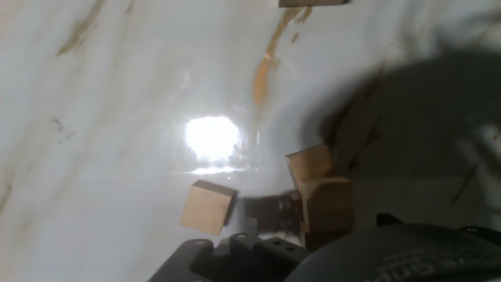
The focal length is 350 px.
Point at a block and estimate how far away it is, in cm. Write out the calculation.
Position in the image: (209, 199)
Edges: (200, 231), (214, 184)
Size in the image = sqrt((214 - 200)^2 + (231 - 184)^2) = 49 px
True size: about 3.5 cm
Depth = focal length * true size / size in the image = 350 * 3.5 / 49 = 25.0 cm
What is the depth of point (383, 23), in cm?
27.6
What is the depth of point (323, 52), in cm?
27.6
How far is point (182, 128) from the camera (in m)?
0.277
